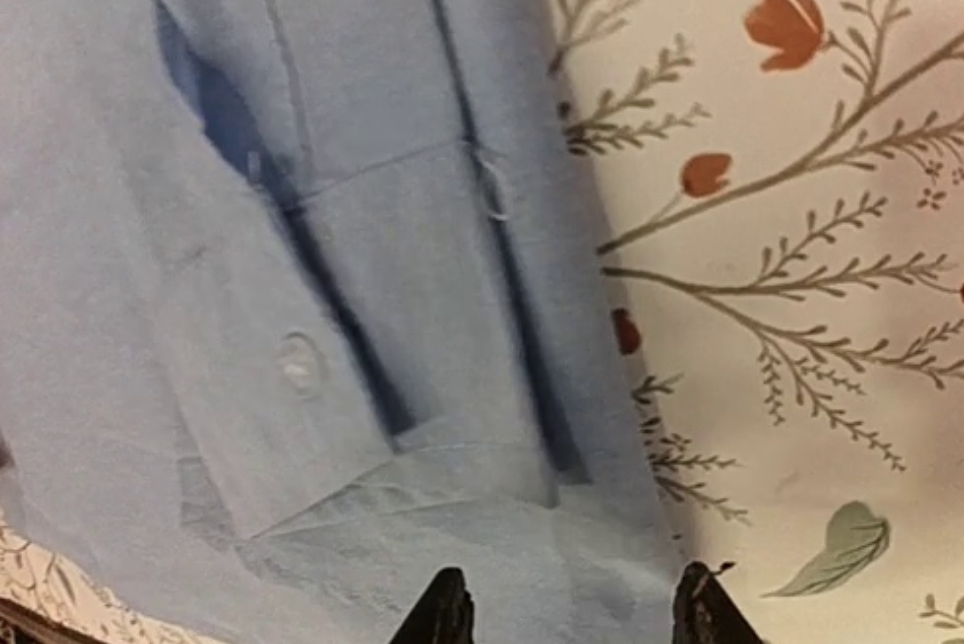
Going 12 centimetres along the direction the fingers point: short of the blue cloth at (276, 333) still? Answer yes or no.
no
sideways + vertical offset from gripper axis to the blue cloth
Measure in centimetres. Say it as you would aloud.
six centimetres left and one centimetre up
